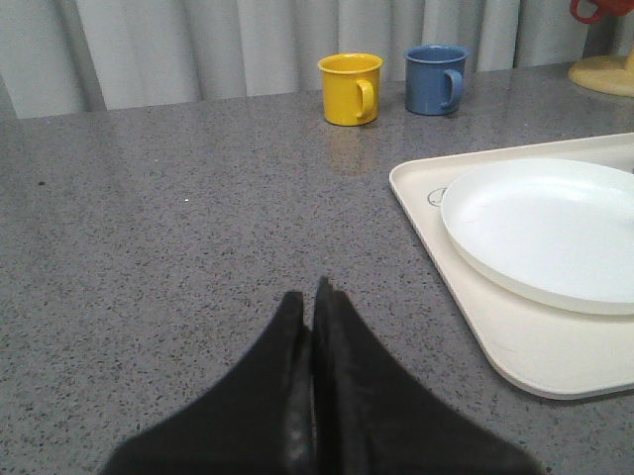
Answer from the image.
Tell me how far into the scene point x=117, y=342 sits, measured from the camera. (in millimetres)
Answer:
308 mm
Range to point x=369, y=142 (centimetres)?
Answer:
54.5 cm
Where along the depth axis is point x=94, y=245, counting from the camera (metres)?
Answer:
0.401 m
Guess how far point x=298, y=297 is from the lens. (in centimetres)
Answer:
11.5 cm
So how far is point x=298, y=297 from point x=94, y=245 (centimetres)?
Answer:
33.6 cm
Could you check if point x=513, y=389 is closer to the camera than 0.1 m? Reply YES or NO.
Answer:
NO
